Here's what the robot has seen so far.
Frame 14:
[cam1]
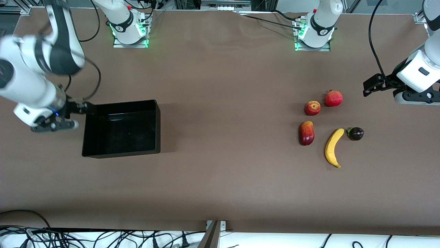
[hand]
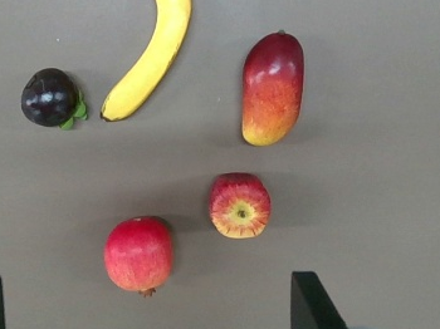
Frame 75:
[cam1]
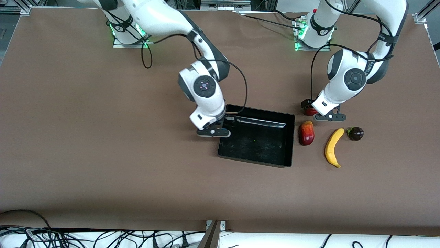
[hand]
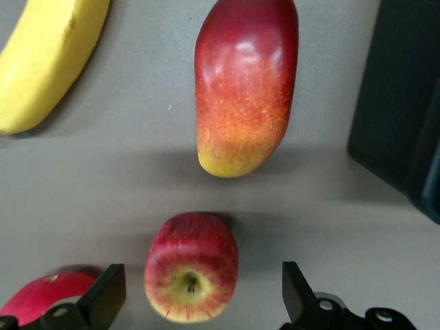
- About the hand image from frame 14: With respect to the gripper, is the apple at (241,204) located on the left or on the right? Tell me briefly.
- Should be right.
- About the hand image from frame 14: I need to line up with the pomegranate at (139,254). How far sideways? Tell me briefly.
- I'd say 3.5 centimetres left.
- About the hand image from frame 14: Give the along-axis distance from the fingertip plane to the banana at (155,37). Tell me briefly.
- 35.9 centimetres in the pointing direction.
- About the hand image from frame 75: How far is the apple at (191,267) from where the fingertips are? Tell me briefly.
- My estimate: 1.2 centimetres.
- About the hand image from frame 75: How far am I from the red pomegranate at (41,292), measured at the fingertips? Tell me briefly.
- It's 13.2 centimetres.
